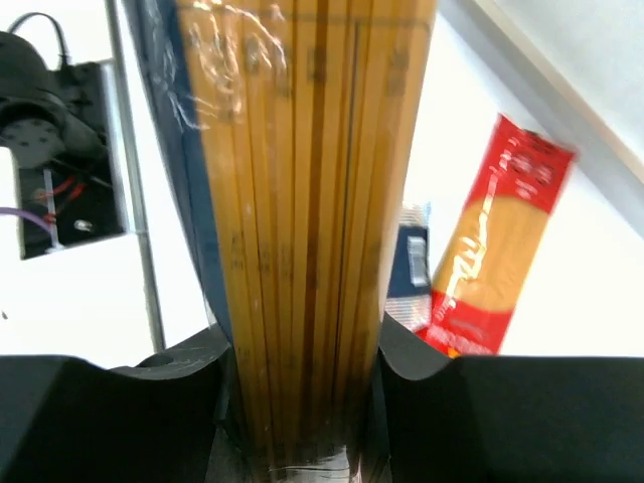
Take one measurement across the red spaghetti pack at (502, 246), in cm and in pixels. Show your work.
True span ≈ 7.6 cm
Edge pixels: (456, 228), (532, 258)
Apparent span = √((532 − 456)² + (258 − 228)²) = 82 px
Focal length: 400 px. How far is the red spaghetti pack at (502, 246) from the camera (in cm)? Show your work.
Depth = focal length × true span / apparent span = 400 × 7.6 / 82 = 37.1 cm
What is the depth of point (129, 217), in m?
0.41
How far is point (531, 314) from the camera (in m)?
0.39
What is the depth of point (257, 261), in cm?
6.7
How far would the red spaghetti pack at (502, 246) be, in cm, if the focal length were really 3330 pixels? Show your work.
Depth = focal length × true span / apparent span = 3330 × 7.6 / 82 = 308.6 cm
